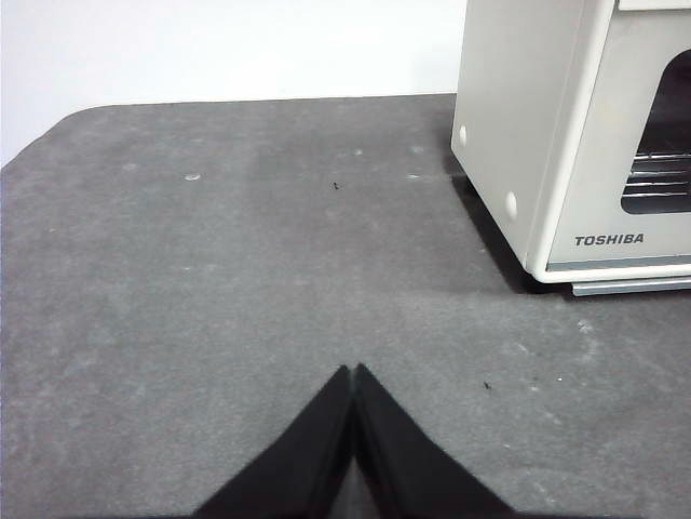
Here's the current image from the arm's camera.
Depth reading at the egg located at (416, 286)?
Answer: Not in this picture.
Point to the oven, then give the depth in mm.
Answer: (572, 141), 253mm
